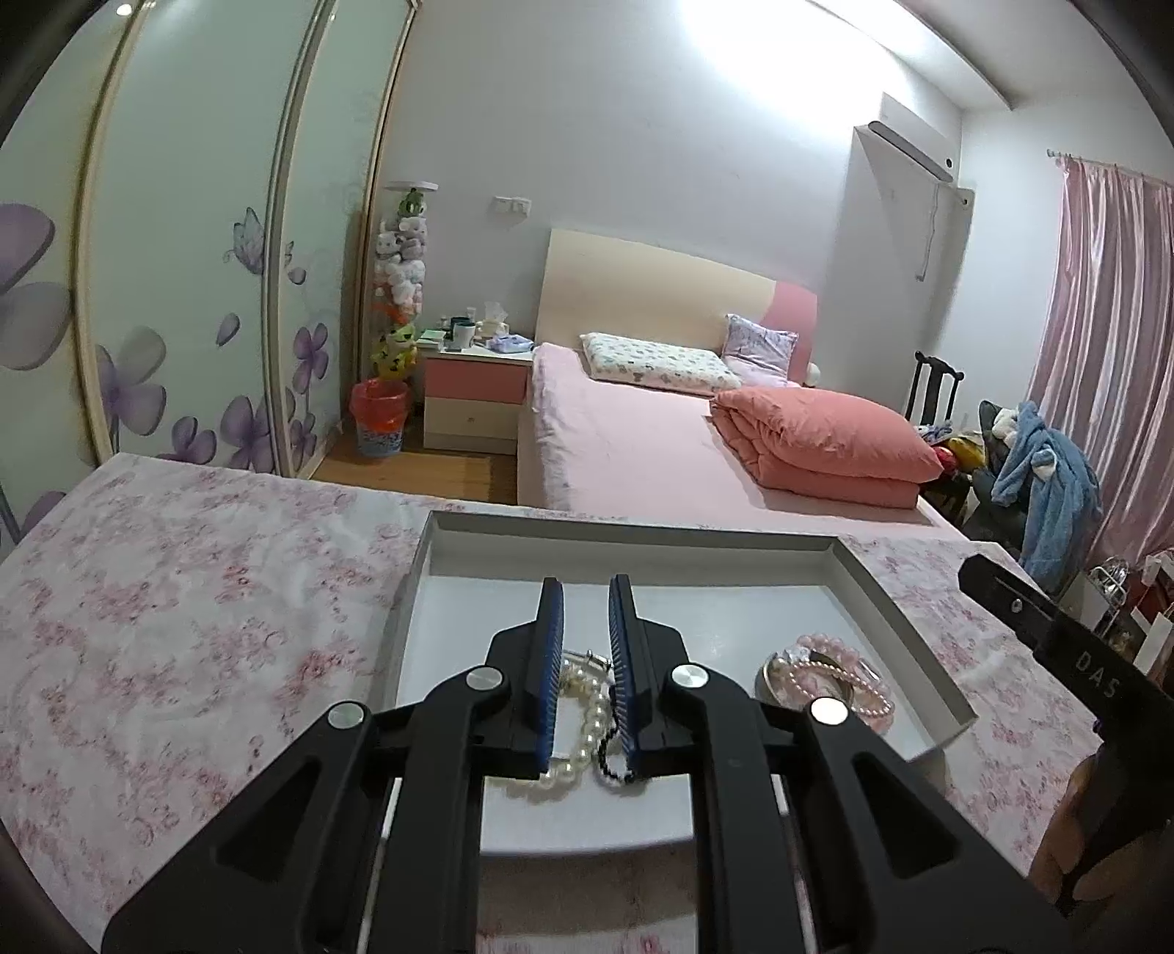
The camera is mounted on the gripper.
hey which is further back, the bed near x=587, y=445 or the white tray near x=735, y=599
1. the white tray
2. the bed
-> 2.
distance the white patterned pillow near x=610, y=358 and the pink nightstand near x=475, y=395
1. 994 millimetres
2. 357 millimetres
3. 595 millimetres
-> 3.
